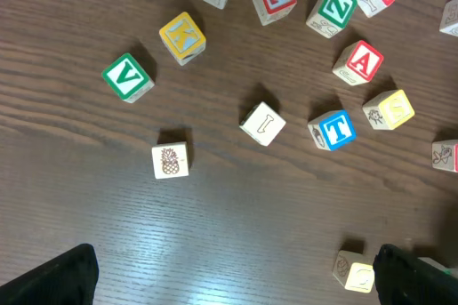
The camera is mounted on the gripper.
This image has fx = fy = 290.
- how far to the yellow-topped cube at pixel 182,36 from the fingertips
Reply in plain English.
- The distance from the fingertips to the yellow-topped cube at pixel 182,36 is 8.4 in.
- Please say if the yellow block at pixel 396,108 is on the left or right of the tool. Reply in plain English.
- In this image, the yellow block at pixel 396,108 sits on the gripper's right.
- What is the depth gap between the gripper fingertips and the yellow block at pixel 396,108, along the approach direction only? Reply in plain English.
- The forward offset of the yellow block at pixel 396,108 from the gripper's fingertips along the approach axis is 8.0 in.
